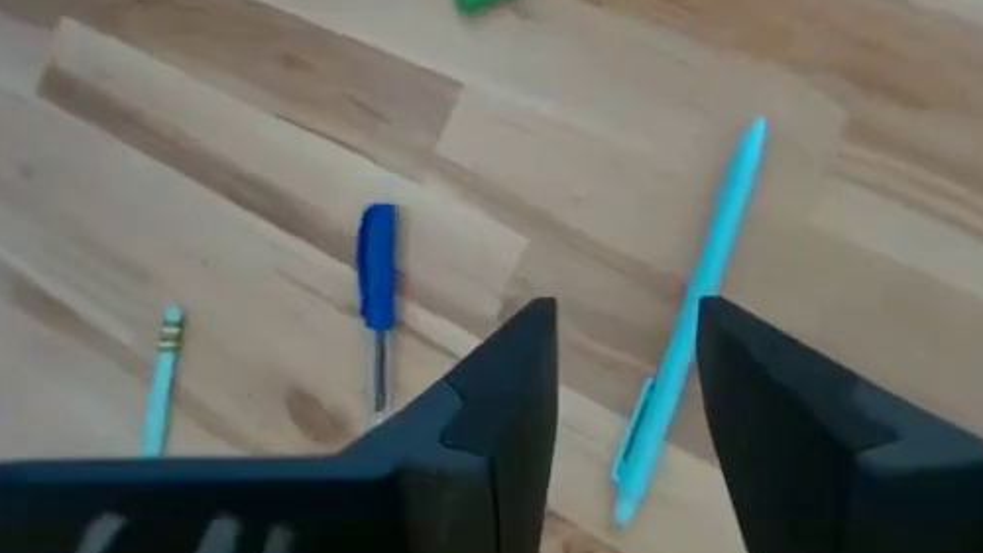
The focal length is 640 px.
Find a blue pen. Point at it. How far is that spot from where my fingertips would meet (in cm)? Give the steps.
Where the fingertips would meet: at (635, 321), depth ~ 10.9 cm
Blue pen: at (665, 386), depth ~ 22.3 cm
Ahead = object depth - fingertip depth = 22.3 - 10.9 = 11.4 cm
Right of the fingertips ~ 2.2 cm
Down from the fingertips ~ 4.2 cm
Total distance = sqrt(ahead**2 + right**2 + down**2) = sqrt(11.4**2 + 2.2**2 + 4.2**2) = 12.3 cm
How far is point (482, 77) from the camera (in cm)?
24.9
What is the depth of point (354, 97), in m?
0.267
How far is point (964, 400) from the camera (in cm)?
19.5
